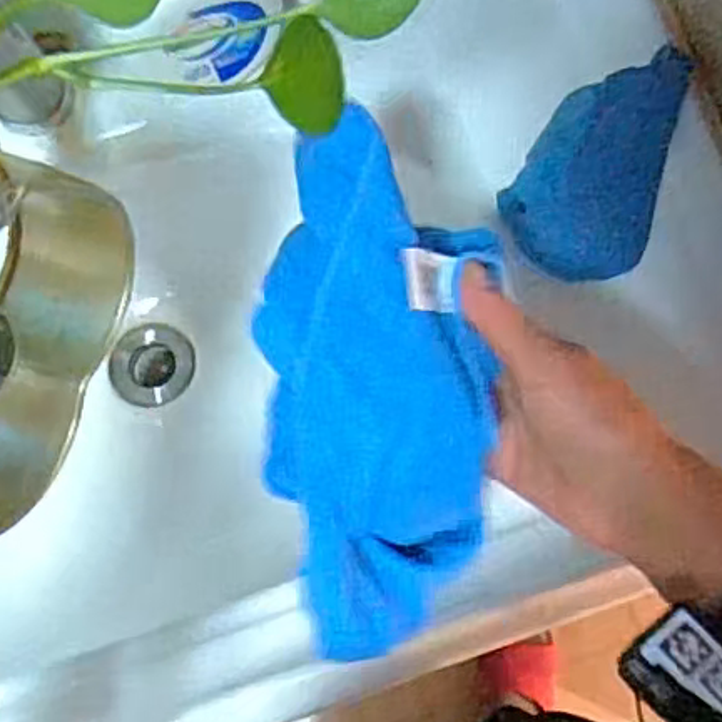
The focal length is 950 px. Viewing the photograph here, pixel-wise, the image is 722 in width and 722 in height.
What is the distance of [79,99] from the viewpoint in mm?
611

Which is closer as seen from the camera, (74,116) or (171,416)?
(74,116)

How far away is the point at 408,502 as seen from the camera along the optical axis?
16.37 inches

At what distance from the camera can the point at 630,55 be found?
23.16 inches

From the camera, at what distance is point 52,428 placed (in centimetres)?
38.8

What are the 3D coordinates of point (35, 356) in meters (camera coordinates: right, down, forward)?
(-0.132, -0.002, 0.396)

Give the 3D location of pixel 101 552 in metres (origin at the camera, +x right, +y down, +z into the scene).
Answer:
(-0.186, 0.138, 0.694)

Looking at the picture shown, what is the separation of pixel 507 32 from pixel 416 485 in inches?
13.59

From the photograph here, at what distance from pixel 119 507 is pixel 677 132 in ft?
1.530

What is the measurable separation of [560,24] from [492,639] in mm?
386

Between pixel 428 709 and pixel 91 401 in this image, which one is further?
pixel 428 709

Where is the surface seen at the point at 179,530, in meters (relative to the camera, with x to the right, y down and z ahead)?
(-0.133, 0.125, 0.707)

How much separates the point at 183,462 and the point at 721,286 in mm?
404

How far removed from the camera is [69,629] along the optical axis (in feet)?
2.202

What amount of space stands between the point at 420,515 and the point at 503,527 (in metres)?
0.129

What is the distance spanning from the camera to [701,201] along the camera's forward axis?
0.573 meters

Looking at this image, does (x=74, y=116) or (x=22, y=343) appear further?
(x=74, y=116)

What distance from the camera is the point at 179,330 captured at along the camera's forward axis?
73.3 cm

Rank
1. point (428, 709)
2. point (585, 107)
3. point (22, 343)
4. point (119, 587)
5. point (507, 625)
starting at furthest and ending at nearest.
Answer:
point (428, 709), point (119, 587), point (585, 107), point (507, 625), point (22, 343)

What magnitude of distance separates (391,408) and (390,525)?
54 mm

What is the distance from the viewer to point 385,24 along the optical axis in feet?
0.821

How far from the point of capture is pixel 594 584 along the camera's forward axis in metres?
0.501

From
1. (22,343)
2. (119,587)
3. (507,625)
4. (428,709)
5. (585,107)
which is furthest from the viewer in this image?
(428,709)
